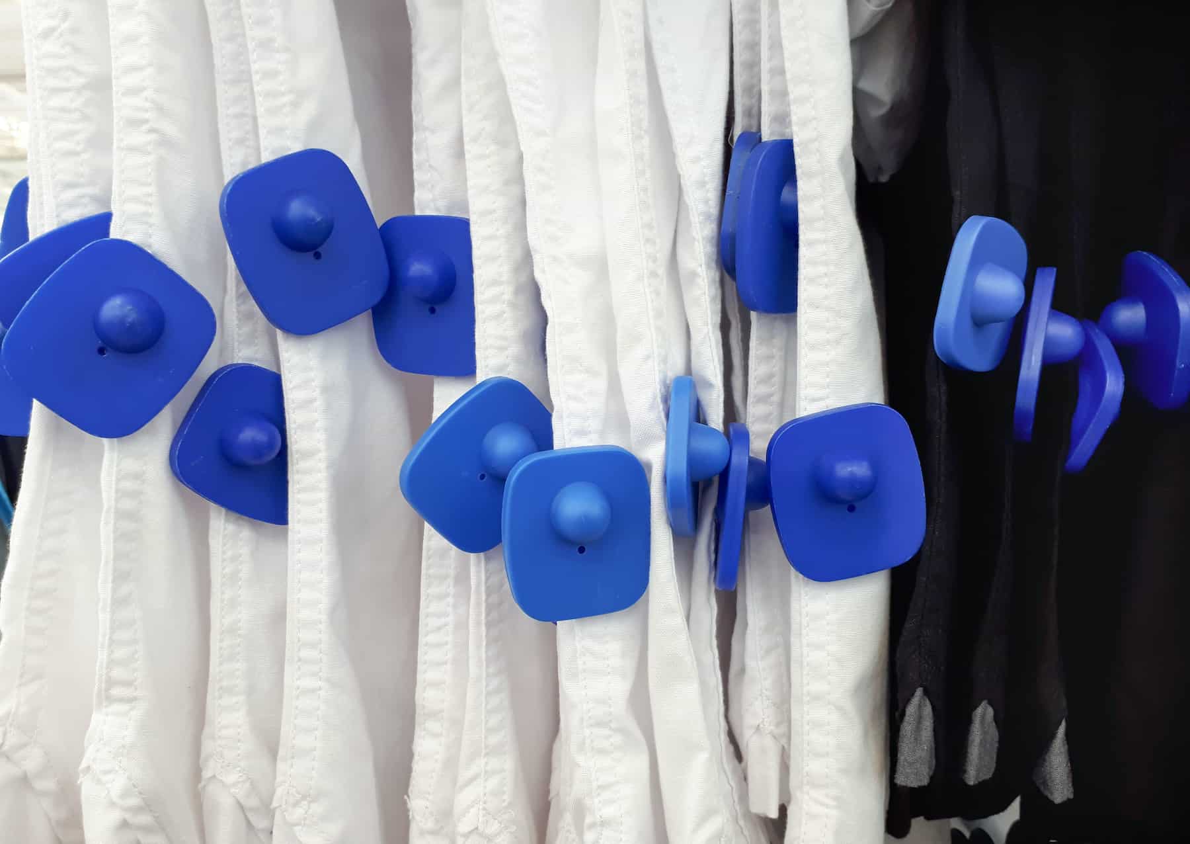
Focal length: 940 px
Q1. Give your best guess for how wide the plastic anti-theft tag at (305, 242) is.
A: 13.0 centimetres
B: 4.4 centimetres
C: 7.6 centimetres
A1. B

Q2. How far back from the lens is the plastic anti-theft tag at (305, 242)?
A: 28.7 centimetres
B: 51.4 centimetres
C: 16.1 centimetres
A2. A

